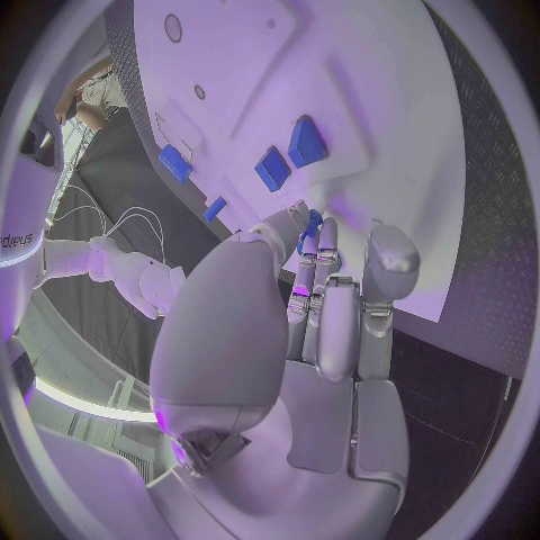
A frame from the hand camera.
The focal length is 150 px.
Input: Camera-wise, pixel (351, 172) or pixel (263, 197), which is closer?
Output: pixel (351, 172)
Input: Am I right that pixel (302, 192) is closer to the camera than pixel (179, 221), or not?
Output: yes
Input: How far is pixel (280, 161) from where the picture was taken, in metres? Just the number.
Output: 0.105
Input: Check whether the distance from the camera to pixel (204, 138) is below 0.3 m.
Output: yes
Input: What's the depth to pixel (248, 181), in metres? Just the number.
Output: 0.170
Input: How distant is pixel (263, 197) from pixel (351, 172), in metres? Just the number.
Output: 0.117
